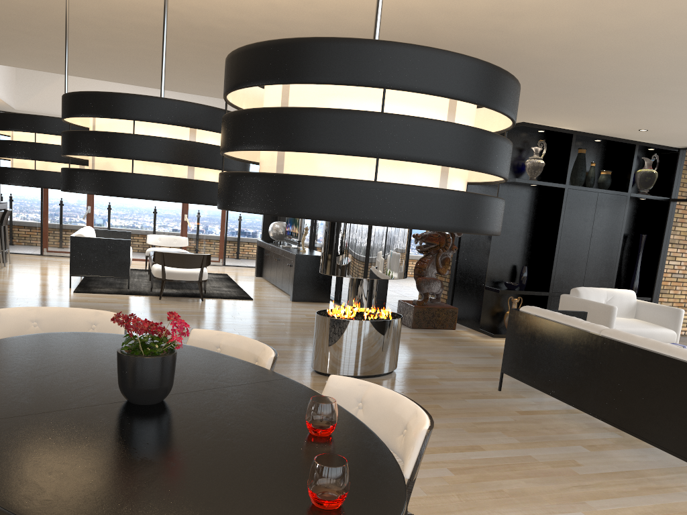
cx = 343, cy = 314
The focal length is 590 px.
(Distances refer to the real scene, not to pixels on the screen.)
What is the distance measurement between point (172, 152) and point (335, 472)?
91 centimetres

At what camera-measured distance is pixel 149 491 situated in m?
1.34

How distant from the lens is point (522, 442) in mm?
4044

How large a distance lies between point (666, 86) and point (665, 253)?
13.2 feet

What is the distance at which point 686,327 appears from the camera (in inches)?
317

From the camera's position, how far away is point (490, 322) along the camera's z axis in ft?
26.6

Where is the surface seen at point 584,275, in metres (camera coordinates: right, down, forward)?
(3.28, -0.53, 8.06)

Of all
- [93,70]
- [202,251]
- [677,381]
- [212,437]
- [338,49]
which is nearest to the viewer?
[338,49]

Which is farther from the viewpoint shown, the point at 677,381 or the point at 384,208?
the point at 677,381

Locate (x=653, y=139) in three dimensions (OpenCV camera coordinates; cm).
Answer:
(401, -227, 767)

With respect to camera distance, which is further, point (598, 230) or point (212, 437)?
point (598, 230)

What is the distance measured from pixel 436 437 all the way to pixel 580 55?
2996mm

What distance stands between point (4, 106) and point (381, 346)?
9251mm

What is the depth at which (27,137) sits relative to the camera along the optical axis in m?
2.24

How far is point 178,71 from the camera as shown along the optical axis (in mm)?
6268

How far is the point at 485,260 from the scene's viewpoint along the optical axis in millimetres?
7992

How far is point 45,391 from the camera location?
6.34 ft

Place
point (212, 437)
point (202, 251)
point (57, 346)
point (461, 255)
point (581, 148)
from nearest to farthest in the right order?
point (212, 437), point (57, 346), point (581, 148), point (461, 255), point (202, 251)

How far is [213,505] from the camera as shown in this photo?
131cm

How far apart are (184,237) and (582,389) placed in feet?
29.5

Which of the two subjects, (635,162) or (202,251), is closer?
(635,162)

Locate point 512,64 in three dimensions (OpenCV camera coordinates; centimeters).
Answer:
(136, -202, 479)

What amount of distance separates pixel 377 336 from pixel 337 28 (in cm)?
247
